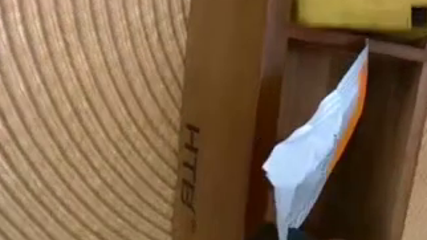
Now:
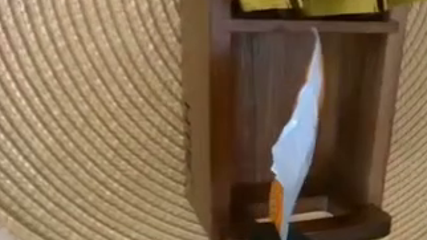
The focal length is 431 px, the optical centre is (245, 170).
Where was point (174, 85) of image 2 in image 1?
[174, 114]
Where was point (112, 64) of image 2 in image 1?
[103, 83]
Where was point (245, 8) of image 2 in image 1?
[309, 23]
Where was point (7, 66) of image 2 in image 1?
out of view
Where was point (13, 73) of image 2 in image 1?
out of view
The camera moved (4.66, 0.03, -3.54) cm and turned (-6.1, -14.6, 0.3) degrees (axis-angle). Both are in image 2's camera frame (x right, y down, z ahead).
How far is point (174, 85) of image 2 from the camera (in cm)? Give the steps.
In image 1: (174, 114)
Lens distortion: small
Without the rotation = (174, 114) rotated by (6.1, 14.6, -0.3) degrees = (284, 67)
Disparity in x = 284 − 174 = 110 px
Pixels from centre = 284 − 245 = 39 px
Depth = (focal length × move right − pixels from centre × move ahead) / disparity = (431 × 4.66 − 39 × (-3.54)) / 110 = (2008.46 − (-138.06)) / 110 = 2146.52 / 110 = 19.5 cm
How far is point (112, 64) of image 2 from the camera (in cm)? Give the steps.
In image 1: (103, 83)
Lens distortion: small
Without the rotation = (103, 83) rotated by (6.1, 14.6, -0.3) degrees = (215, 40)
Disparity in x = 215 − 112 = 103 px
Pixels from centre = 215 − 245 = -30 px
Depth = (focal length × move right − pixels from centre × move ahead) / disparity = (431 × 4.66 − (-30) × (-3.54)) / 103 = (2008.46 − 106.2) / 103 = 1902.26 / 103 = 18.5 cm
